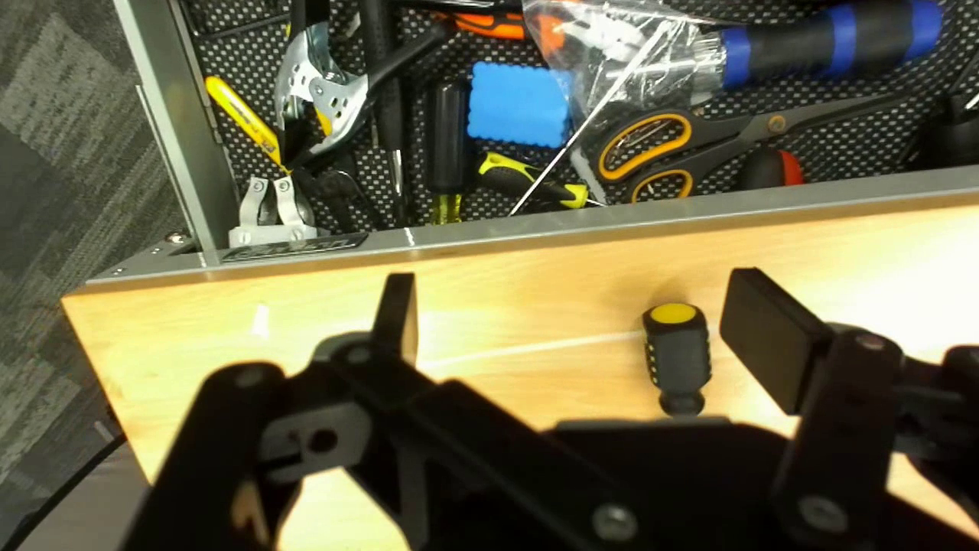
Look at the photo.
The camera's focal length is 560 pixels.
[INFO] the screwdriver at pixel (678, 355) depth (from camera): 28.5cm
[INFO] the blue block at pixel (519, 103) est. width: 6.4cm
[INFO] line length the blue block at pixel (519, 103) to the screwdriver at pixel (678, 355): 19.0cm
